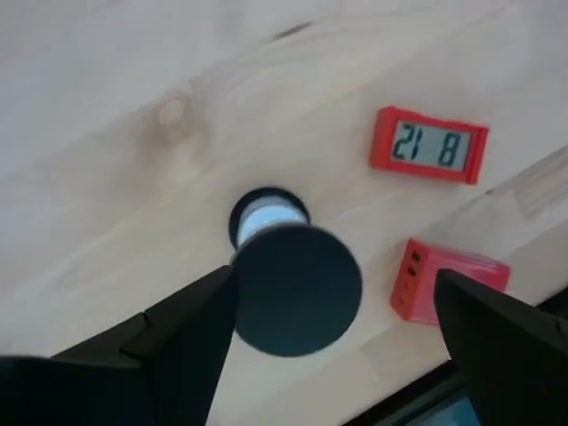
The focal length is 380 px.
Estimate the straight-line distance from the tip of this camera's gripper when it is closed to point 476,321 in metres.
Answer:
0.039

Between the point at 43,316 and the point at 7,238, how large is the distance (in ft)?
0.152

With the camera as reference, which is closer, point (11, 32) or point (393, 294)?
point (11, 32)

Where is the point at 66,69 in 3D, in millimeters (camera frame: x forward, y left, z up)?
(193, 107, 71)

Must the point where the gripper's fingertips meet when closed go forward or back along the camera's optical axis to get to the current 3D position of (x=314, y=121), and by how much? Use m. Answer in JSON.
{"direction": "forward", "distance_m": 0.103}

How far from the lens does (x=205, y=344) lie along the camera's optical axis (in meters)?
0.082

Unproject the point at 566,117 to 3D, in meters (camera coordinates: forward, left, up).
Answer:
(0.232, -0.177, 0.060)

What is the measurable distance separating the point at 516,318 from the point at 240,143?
0.540 ft

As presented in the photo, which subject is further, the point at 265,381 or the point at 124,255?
the point at 265,381

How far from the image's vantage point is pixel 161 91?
0.656ft

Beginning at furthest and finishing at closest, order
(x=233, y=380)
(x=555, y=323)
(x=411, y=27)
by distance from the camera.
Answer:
(x=233, y=380)
(x=411, y=27)
(x=555, y=323)

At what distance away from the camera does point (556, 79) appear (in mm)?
226

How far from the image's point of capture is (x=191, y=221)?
21.4 centimetres

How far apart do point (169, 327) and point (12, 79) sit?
0.186 metres

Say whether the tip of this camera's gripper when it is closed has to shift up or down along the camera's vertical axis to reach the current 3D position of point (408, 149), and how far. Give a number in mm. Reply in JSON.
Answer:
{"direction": "up", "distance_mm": 55}

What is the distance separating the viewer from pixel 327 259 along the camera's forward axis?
4.69 inches

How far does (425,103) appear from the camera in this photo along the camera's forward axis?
21.8 centimetres

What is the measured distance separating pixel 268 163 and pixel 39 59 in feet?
0.402

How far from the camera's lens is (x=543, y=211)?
0.242 m

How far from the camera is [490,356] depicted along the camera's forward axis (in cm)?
7.7

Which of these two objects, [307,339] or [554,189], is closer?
[307,339]

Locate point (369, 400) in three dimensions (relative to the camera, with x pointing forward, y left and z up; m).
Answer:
(0.252, -0.057, -0.126)

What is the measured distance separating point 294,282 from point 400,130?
0.127 metres

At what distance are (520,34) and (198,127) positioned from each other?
0.194 meters

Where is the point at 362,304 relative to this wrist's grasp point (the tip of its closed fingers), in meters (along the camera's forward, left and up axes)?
(0.128, -0.035, -0.037)

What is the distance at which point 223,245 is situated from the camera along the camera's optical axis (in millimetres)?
219

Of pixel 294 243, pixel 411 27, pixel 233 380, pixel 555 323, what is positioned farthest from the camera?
pixel 233 380
